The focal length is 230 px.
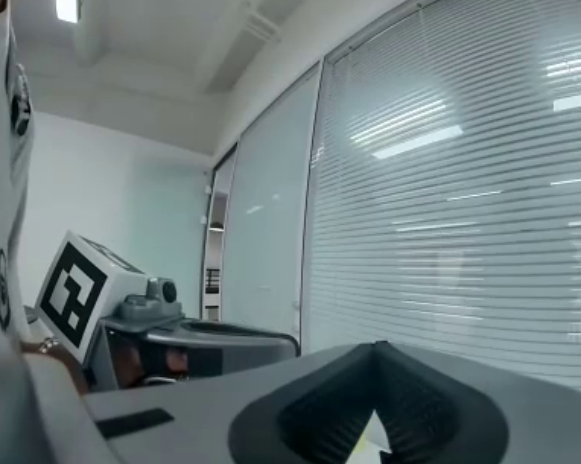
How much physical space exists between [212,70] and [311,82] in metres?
1.98

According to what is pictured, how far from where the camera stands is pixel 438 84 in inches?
18.99

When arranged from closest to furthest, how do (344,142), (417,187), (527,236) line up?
(527,236) → (417,187) → (344,142)

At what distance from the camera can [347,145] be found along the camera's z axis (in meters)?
0.78

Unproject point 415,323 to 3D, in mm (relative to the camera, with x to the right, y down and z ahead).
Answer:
(286, 225, 468)

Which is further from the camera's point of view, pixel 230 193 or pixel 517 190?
pixel 230 193

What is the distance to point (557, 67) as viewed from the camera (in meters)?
0.21

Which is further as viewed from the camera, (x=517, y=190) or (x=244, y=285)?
(x=244, y=285)

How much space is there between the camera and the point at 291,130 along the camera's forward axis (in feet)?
3.87

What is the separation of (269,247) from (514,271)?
986 millimetres

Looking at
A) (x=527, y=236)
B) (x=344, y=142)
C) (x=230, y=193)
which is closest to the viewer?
(x=527, y=236)

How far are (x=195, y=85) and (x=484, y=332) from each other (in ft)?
11.42

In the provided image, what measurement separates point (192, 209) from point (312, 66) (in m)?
1.82

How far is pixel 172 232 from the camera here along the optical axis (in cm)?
229.1

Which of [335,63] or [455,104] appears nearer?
[455,104]

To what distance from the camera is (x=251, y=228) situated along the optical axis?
4.479ft

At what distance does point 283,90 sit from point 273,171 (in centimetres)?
56.1

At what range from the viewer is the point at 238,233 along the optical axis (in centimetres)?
156.1

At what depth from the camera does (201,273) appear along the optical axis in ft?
7.42

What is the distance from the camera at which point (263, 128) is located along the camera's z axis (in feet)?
5.03

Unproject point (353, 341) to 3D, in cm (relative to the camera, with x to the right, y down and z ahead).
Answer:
(17.2, 33.0, 63.2)

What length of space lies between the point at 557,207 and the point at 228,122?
2.67 m

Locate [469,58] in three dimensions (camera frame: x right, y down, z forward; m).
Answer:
(0.440, -0.490, 0.403)
